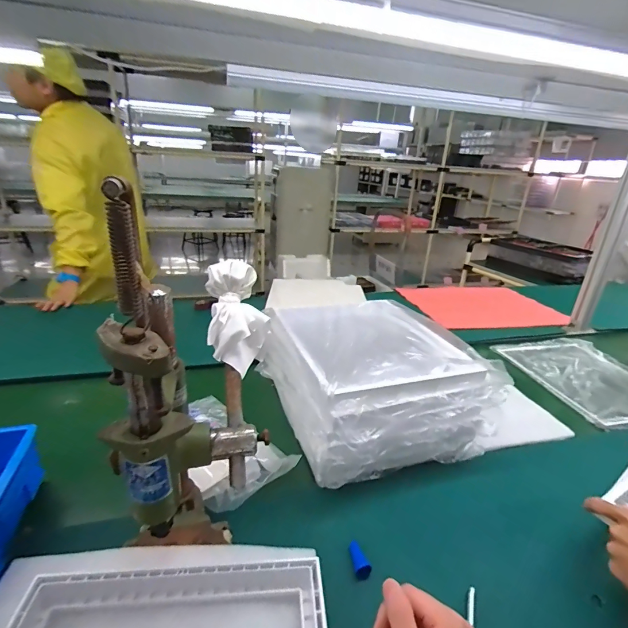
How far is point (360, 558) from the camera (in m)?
0.441
